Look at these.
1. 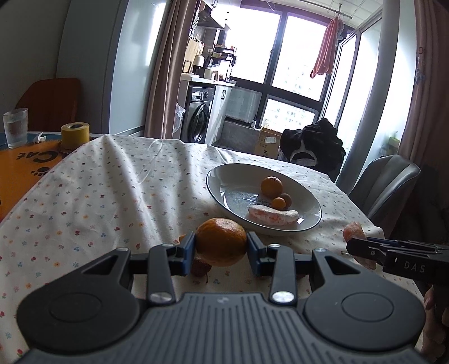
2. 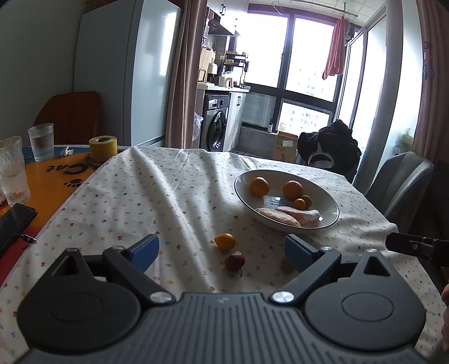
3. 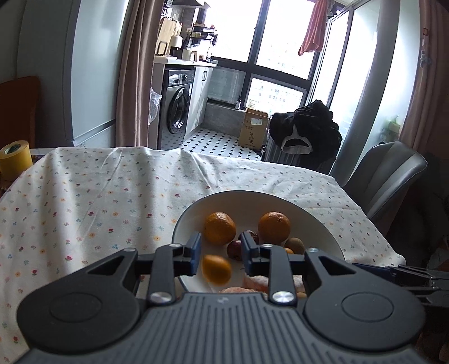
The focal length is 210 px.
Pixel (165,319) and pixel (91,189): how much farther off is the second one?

23.9 cm.

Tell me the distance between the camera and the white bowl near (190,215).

23.9 cm.

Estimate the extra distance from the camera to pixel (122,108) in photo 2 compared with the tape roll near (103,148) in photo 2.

45.1 cm.

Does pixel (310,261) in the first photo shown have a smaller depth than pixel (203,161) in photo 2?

Yes.

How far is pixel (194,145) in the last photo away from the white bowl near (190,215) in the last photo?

212.2 cm.

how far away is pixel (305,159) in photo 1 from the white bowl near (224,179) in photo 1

105.2 cm.

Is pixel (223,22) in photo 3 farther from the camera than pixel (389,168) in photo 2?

Yes.

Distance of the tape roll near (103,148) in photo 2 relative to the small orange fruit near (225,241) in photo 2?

40.9 cm.

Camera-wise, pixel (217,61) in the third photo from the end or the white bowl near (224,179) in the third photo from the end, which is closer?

The white bowl near (224,179) in the third photo from the end.

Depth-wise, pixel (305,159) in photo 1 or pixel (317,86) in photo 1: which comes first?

Pixel (305,159) in photo 1.

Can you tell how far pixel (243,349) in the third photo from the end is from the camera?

3.9 cm.

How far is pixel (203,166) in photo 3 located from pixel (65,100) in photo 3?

71.7 cm.

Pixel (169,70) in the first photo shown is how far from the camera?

112.3 cm.

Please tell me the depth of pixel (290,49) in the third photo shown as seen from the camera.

215.2 cm.

